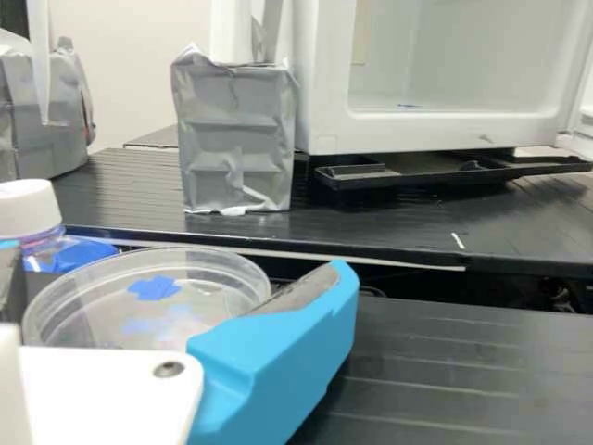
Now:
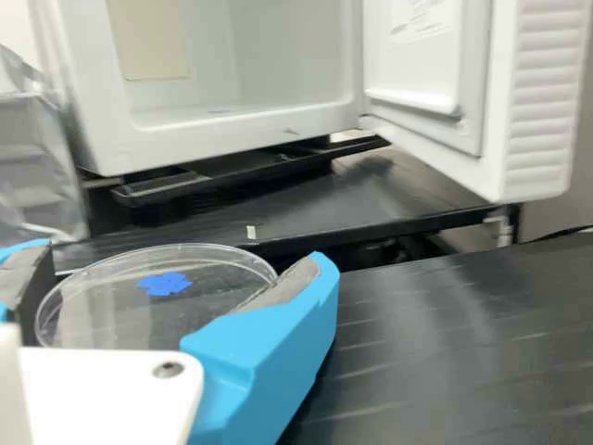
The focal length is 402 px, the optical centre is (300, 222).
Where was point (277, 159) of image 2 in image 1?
[469, 166]
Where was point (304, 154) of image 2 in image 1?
[494, 165]
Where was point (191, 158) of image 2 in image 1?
[385, 150]
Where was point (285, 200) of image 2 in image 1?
[479, 212]
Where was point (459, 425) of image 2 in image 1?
out of view
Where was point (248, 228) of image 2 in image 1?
[453, 235]
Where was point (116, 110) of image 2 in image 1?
[337, 94]
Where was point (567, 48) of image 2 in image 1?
out of view
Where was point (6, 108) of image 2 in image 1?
[258, 78]
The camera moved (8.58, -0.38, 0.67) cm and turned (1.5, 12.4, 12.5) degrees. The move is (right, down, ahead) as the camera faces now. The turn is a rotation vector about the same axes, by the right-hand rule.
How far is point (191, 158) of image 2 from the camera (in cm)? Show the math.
Same point in image 1: (385, 150)
Lens distortion: small
Corrected for the turn = (385, 150) rotated by (-1.5, -12.4, -12.5) degrees = (281, 155)
Parallax in x = 281 - 191 = 90 px
Pixels from centre = 281 - 300 = -19 px
Depth = (focal length * move right - pixels from centre * move ahead) / parallax = (402 * 8.58 - (-19) * 0.67) / 90 = (3449.16 - (-12.73)) / 90 = 3461.89 / 90 = 38.5 cm
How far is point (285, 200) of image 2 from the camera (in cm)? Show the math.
Same point in image 1: (479, 212)
Lens distortion: small
Corrected for the turn = (479, 212) rotated by (-1.5, -12.4, -12.5) degrees = (378, 196)
Parallax in x = 378 - 285 = 93 px
Pixels from centre = 378 - 300 = 78 px
Depth = (focal length * move right - pixels from centre * move ahead) / parallax = (402 * 8.58 - 78 * 0.67) / 93 = (3449.16 - 52.26) / 93 = 3396.9 / 93 = 36.5 cm
